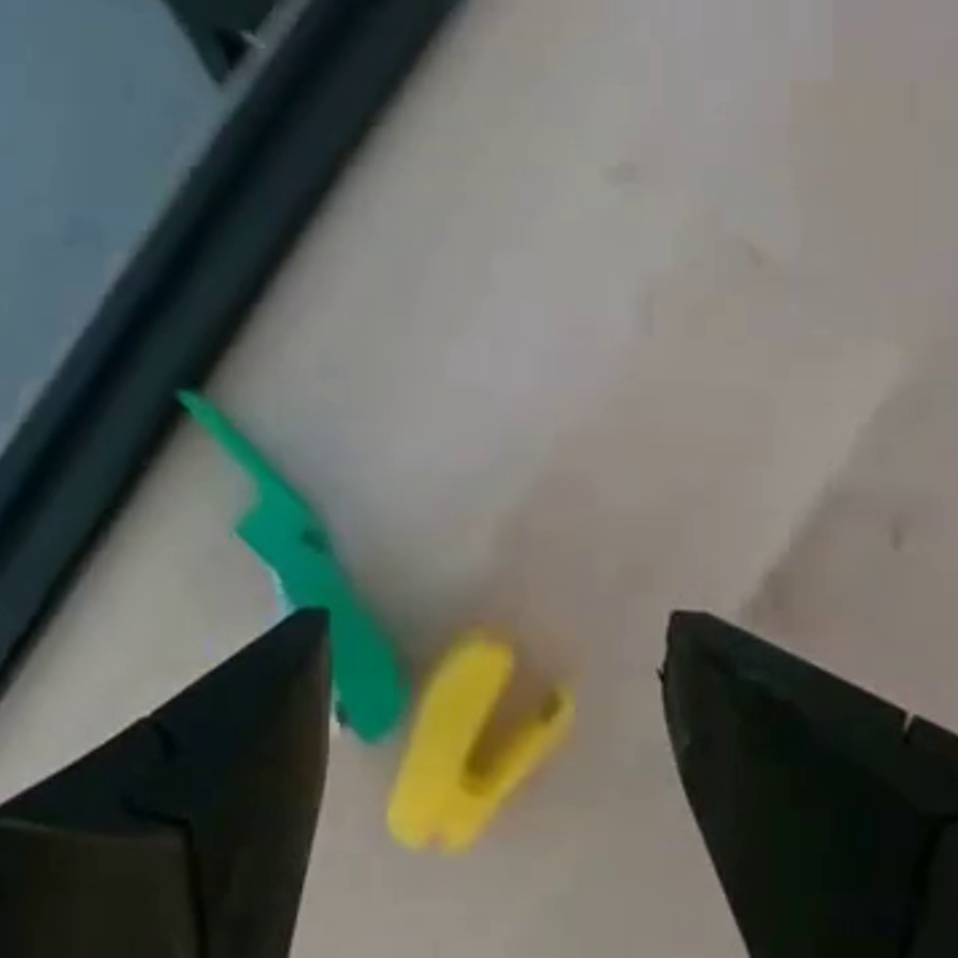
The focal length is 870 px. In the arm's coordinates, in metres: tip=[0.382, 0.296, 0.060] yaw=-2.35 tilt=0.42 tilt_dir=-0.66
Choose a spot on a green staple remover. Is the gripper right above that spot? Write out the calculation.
Green staple remover: at (282, 531)
Where the gripper would land: (481, 607)
Error right in the picture ≈ -0.037 m
Error up in the picture ≈ 0.014 m
Picture right, in the arm's axes = (cos(yaw), sin(yaw)) = (cos(-2.35), sin(-2.35)) = (-0.703, -0.711)
Picture up, in the arm's axes = (-sin(yaw), cos(yaw)) = (0.711, -0.703)
Move = error right × picture right + error up × picture up = -0.037 × (-0.703, -0.711) + 0.014 × (0.711, -0.703) = (0.036, 0.016) m
New position = tip + move = (0.382, 0.296) + (0.036, 0.016) = (0.418, 0.312) m
Distance to move = √(0.036² + 0.016²) = 0.039 m
Lined up (within 0.02 m)? 0.039 ≥ 0.02, so no
